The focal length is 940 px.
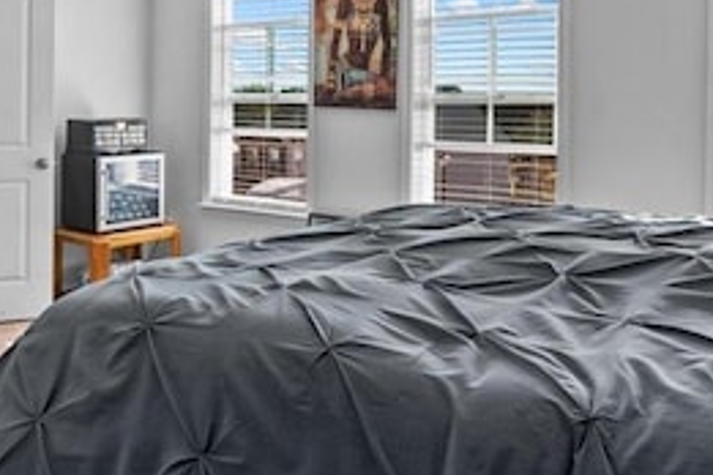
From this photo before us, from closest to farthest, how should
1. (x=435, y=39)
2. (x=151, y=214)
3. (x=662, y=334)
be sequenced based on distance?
(x=662, y=334) < (x=435, y=39) < (x=151, y=214)

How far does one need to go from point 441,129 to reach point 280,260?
3.35 m

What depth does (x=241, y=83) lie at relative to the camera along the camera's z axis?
6113 millimetres

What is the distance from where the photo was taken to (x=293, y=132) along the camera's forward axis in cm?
586

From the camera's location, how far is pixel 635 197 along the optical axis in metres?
4.32

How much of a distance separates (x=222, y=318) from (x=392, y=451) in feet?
1.37

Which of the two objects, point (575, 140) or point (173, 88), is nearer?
point (575, 140)

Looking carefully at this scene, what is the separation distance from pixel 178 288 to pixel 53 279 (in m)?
4.49

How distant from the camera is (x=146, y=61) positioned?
258 inches

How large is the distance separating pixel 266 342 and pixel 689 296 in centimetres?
70

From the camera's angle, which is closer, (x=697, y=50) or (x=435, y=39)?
(x=697, y=50)

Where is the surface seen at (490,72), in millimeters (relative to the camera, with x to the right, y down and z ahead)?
(709, -876, 4873)

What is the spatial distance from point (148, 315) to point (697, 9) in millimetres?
3239

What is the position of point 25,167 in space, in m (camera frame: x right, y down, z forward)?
(-1.91, -0.42, 5.60)

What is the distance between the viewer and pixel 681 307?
1525mm

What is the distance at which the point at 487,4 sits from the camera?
15.8 feet

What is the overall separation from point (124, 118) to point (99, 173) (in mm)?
724

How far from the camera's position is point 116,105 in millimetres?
6394

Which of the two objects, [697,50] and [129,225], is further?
[129,225]

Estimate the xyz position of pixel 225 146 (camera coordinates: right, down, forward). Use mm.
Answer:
(-861, -619, 6271)

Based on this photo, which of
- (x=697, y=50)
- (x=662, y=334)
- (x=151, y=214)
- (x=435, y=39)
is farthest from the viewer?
(x=151, y=214)

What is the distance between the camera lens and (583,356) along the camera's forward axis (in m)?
1.28

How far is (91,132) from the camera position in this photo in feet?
18.9
